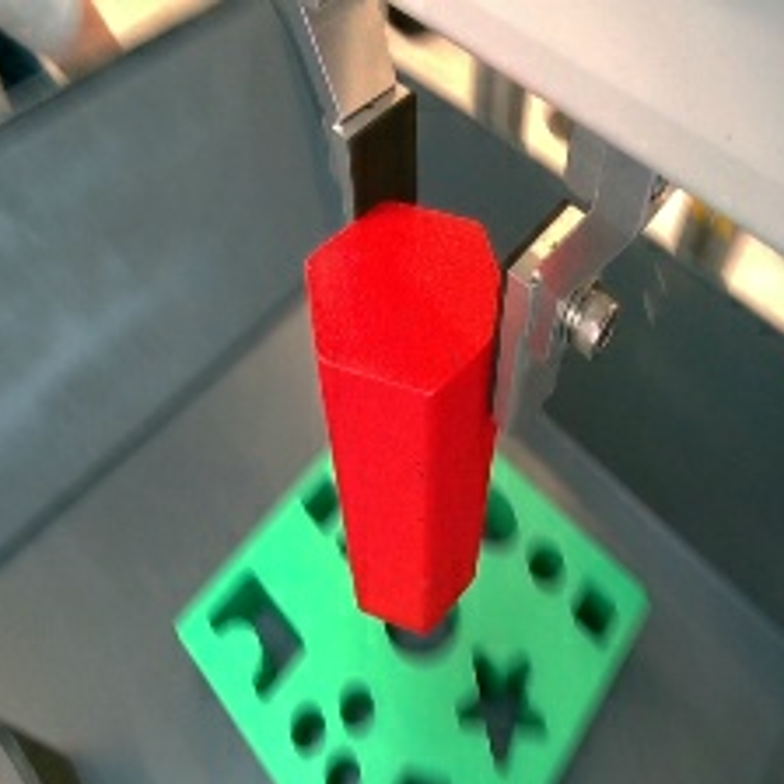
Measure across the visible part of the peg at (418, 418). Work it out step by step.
Physical size: about 3.9 cm
Opposite edges: (327, 418), (491, 418)
Size in the image = 491 - 327 = 164 px
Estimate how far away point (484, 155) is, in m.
0.414
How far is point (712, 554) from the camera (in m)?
0.419
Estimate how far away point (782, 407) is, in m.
0.326
